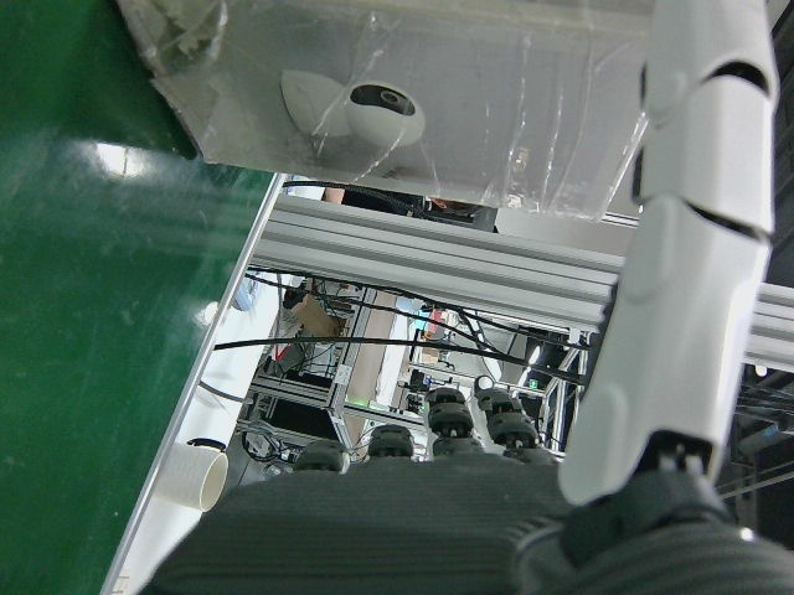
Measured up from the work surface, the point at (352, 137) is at 66 mm.
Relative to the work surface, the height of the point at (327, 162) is 57 mm.
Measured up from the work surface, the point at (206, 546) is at 79 mm.
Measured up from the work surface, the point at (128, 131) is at 0 mm.
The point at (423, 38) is 87 mm above the work surface.
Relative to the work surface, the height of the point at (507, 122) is 114 mm.
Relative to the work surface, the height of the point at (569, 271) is 207 mm.
